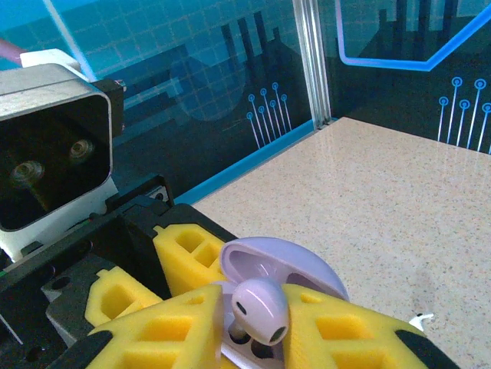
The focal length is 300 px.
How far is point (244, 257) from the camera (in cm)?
10.8
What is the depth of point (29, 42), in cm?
48.2
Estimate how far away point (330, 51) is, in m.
0.74
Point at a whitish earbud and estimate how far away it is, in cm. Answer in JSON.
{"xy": [259, 304], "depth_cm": 7.9}
